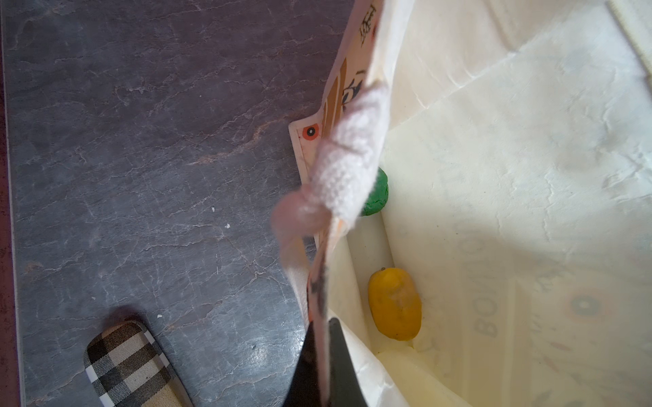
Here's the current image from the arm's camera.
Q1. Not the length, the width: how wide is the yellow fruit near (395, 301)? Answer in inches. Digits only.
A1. 2.4

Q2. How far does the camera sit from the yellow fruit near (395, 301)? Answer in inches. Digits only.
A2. 10.8

